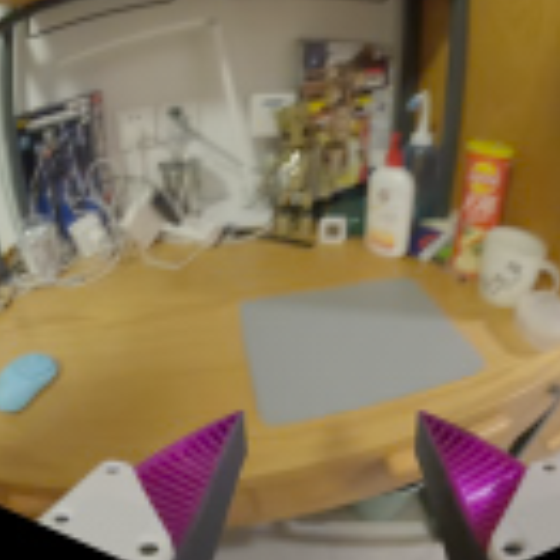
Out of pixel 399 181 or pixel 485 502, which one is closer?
pixel 485 502

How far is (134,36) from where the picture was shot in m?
0.594

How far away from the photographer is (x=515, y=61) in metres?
0.412

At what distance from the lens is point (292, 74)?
701 millimetres

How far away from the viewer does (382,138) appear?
2.395 feet

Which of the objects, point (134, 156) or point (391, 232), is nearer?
point (391, 232)

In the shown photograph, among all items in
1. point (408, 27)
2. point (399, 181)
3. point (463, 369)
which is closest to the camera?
point (463, 369)

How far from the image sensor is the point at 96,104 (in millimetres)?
630

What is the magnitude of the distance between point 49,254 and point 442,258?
643mm

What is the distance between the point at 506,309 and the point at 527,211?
0.161m

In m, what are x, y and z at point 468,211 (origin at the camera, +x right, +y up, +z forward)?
(0.265, 0.098, 0.478)

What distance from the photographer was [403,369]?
0.347 meters

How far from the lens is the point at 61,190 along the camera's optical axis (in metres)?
0.622

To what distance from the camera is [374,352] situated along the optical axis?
371mm

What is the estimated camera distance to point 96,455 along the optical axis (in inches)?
10.39

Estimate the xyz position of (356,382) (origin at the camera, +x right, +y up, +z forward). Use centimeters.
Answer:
(7.0, -9.7, 33.7)

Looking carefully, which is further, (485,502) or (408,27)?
(408,27)

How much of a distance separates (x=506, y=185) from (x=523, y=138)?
86 millimetres

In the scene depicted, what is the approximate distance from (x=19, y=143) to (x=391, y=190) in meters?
0.662

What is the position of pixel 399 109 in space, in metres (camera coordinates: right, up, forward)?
(0.247, 0.366, 0.710)

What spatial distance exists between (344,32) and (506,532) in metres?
0.849

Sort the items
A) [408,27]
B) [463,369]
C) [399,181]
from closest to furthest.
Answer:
[463,369] < [399,181] < [408,27]

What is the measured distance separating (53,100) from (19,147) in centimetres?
15.6
